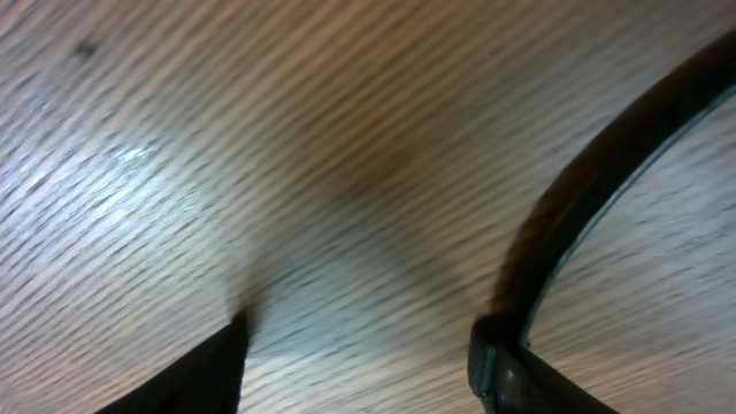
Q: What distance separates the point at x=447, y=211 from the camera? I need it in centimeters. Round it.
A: 8 cm
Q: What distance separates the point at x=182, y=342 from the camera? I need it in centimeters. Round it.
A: 10 cm
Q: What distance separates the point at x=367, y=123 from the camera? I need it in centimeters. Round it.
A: 7 cm
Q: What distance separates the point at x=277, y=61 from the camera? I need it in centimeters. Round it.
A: 7 cm
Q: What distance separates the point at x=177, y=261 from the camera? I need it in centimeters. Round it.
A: 9 cm
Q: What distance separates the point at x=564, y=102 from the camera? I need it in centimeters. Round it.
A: 7 cm
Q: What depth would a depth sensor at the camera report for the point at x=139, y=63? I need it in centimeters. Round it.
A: 7 cm
